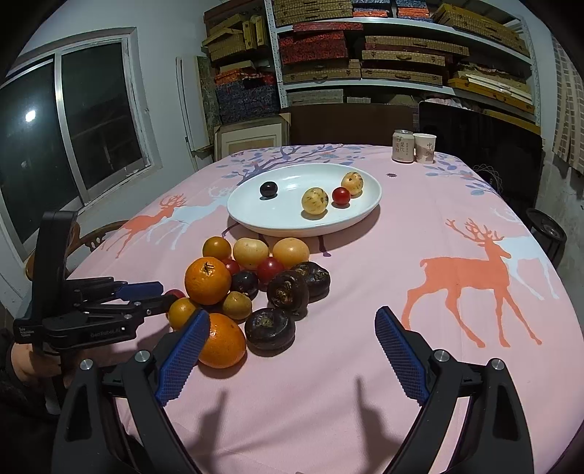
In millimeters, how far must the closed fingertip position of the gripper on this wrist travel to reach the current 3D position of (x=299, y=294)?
64

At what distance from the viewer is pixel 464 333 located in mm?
154

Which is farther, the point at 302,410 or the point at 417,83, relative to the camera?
the point at 417,83

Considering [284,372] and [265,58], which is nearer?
[284,372]

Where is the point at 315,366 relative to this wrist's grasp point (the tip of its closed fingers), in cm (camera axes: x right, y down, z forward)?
(1.6, 5.8, 3.2)

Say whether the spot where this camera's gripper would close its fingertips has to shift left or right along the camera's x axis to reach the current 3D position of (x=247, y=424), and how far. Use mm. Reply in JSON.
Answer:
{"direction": "left", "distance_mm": 35}

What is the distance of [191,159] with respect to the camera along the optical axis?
1525mm

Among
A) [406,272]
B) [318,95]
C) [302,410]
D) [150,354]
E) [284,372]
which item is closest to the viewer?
[150,354]

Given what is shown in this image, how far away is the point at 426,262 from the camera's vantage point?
23.8cm

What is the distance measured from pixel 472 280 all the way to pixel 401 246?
10.5 centimetres

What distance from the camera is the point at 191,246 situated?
12.78 inches

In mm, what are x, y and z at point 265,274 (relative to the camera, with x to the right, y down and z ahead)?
(-29, 26, 231)

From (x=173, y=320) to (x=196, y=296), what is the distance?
0.109ft

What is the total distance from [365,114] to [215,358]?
1.502 meters

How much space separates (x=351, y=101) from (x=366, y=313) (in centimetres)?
149.3

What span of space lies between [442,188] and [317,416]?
1.546 feet

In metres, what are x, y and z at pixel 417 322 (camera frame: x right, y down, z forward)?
(0.115, 0.068, 0.177)

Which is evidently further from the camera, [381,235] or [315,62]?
[315,62]

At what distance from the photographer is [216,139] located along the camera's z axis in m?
1.588

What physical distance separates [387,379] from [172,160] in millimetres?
1720

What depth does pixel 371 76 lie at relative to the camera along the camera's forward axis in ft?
3.399

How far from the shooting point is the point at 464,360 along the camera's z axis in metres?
0.134

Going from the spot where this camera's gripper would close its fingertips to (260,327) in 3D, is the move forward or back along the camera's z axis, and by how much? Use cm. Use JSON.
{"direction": "forward", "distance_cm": 4.9}

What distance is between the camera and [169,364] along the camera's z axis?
65mm

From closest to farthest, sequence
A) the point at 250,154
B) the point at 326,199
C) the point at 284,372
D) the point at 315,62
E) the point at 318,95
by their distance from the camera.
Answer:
the point at 284,372
the point at 326,199
the point at 250,154
the point at 315,62
the point at 318,95

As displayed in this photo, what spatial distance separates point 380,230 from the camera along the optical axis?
303 millimetres

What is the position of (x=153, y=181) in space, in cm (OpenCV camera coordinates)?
(-96.0, -46.0, 126.8)
